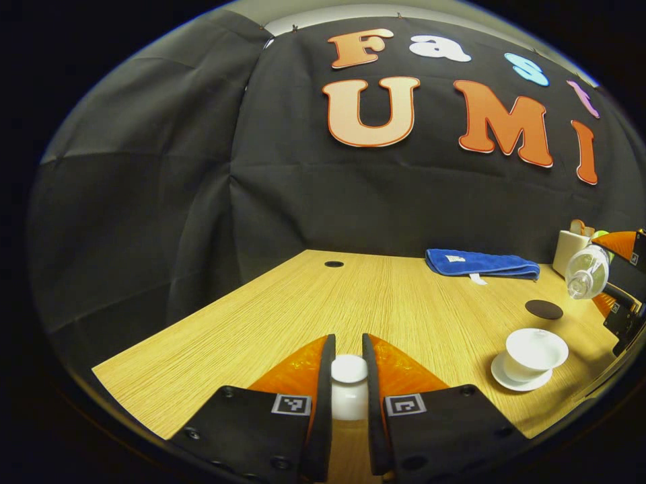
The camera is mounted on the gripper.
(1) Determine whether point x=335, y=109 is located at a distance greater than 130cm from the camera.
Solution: No
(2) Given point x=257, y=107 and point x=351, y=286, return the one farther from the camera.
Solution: Point x=257, y=107
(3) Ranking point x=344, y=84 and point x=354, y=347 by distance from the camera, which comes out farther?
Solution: Point x=344, y=84
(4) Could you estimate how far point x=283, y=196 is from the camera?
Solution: 74.7cm
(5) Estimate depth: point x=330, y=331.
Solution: 29.4cm
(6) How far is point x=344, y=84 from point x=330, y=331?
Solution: 84.0cm
